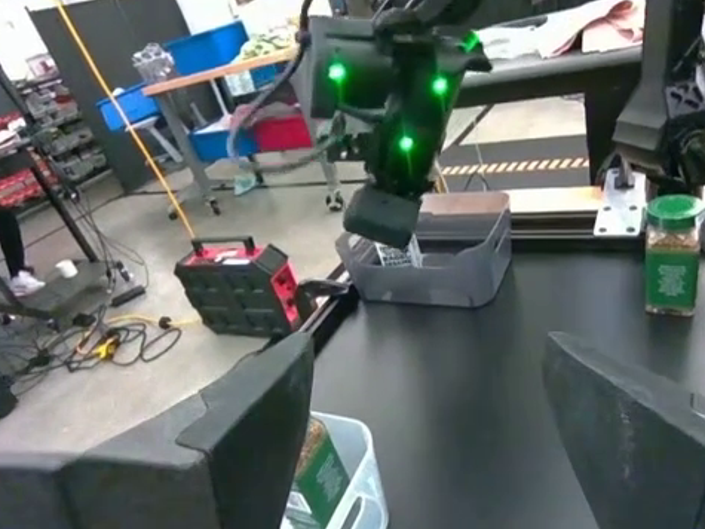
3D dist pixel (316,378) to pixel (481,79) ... 0.7 metres
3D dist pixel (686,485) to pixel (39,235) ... 5.2 metres
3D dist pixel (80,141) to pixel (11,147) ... 3.2 metres
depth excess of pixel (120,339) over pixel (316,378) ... 2.1 metres
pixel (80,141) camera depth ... 5.6 metres
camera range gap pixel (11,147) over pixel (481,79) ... 1.8 metres
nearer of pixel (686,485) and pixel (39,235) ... pixel (686,485)
